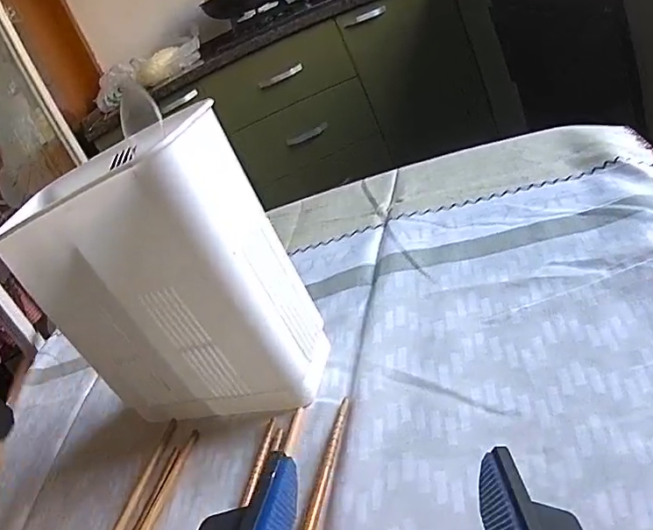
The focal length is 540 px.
- more remote of the spot at (346, 181) and the spot at (195, 251): spot at (346, 181)
- deeper object, the spot at (153, 11) vs the spot at (195, 481): spot at (153, 11)
- far object the spot at (301, 494) vs the spot at (475, 332): spot at (475, 332)
- the spot at (599, 297) camera range (inches): 10.0
- distance from the spot at (195, 251) to the spot at (195, 481) (inches): 5.1
